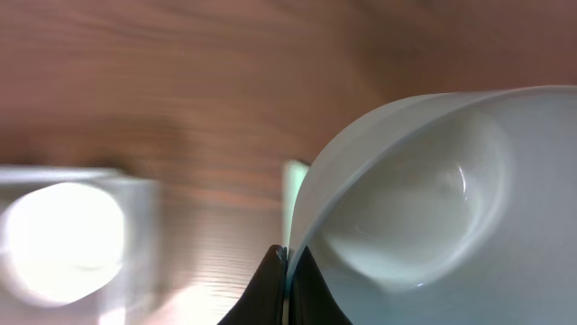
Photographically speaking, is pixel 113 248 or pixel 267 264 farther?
pixel 113 248

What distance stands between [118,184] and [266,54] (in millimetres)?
243

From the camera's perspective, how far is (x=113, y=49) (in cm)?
36.9

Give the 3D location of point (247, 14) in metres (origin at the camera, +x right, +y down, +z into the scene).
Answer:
(-0.048, -0.184, 0.365)

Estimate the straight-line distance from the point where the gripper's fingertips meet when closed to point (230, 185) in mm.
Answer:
269

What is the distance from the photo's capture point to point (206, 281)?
0.350 meters

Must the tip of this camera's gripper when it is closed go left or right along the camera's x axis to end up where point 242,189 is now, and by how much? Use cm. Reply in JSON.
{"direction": "left", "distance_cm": 5.3}

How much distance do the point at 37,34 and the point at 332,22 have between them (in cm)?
37.8

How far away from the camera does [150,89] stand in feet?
1.197

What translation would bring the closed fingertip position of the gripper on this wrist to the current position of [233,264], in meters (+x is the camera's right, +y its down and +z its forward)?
(-0.063, 0.089, 0.255)

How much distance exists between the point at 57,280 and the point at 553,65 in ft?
2.153

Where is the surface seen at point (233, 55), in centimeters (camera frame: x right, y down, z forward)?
(-6.5, -13.2, 36.3)

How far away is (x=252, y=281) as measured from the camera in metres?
0.071

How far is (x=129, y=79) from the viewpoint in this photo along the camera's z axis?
366 millimetres

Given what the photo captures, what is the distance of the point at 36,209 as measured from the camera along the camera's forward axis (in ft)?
1.181

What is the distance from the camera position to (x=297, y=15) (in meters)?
0.363

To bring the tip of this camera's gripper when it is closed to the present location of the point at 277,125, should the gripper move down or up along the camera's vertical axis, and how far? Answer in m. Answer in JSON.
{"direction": "up", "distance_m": 0.078}

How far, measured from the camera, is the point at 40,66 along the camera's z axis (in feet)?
1.220

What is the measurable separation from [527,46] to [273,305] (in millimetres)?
449

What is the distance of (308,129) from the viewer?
1.168 feet

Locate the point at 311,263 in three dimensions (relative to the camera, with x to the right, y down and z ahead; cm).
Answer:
(0.7, 2.8, 8.0)

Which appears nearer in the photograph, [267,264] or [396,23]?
[267,264]

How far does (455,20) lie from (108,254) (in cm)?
51.4

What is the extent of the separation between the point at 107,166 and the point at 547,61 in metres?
0.552

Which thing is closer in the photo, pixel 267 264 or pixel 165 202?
pixel 267 264
